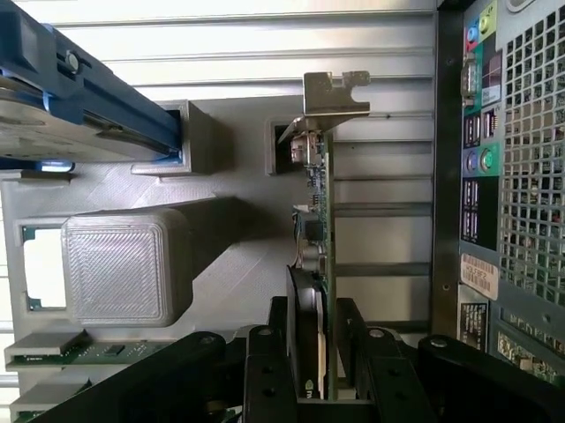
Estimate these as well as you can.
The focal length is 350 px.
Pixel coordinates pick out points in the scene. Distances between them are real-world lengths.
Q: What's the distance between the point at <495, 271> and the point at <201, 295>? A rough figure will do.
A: 17 cm
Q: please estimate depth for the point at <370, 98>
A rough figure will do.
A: 22 cm
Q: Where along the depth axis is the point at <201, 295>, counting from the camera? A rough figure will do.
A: 23 cm
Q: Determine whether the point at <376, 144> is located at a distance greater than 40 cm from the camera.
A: no
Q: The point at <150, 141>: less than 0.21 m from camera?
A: yes
